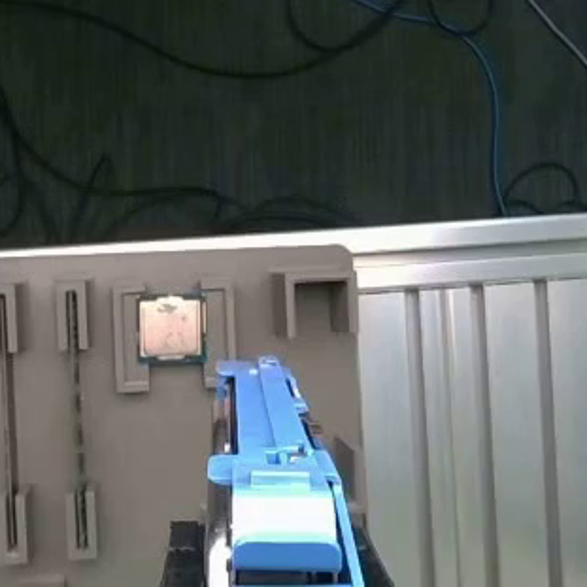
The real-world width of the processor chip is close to 36 millimetres.
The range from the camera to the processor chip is 404 millimetres.
